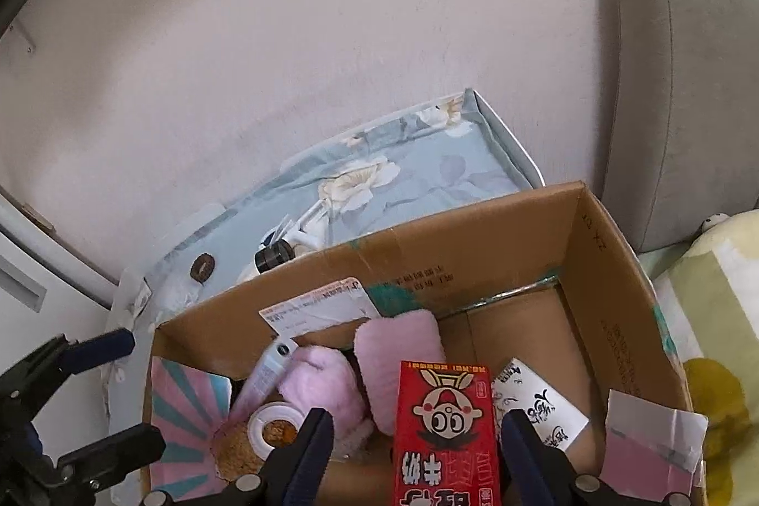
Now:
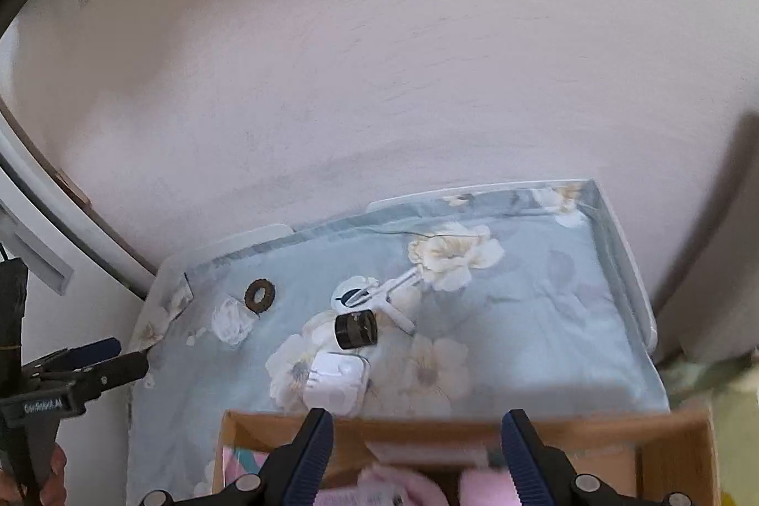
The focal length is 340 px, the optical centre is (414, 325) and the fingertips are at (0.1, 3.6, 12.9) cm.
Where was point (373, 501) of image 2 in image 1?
[281, 383]
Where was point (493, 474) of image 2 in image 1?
[385, 321]
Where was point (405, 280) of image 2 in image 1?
[315, 212]
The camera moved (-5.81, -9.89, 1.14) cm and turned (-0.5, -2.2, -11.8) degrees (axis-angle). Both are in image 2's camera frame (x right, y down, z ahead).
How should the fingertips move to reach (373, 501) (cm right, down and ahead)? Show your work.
Match in image 1: (281, 383)
Lens distortion: too large to triangulate
Estimated depth ≈ 21.1 cm
Right of the camera ≈ -2.8 cm
Down from the camera ≈ 12.1 cm
Offset = (right, down, depth) - fingertips = (-2.8, 12.1, 21.1) - (0.1, 3.6, 12.9) = (-2.9, 8.5, 8.2) cm
Between the fingers? no
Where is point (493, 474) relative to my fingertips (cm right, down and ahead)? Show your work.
Match in image 1: (385, 321)
Lens distortion: too large to triangulate
Estimated depth ≈ 20.0 cm
Right of the camera ≈ 5.1 cm
Down from the camera ≈ 9.6 cm
Offset = (right, down, depth) - fingertips = (5.1, 9.6, 20.0) - (0.1, 3.6, 12.9) = (5.0, 6.0, 7.1) cm
Between the fingers? no
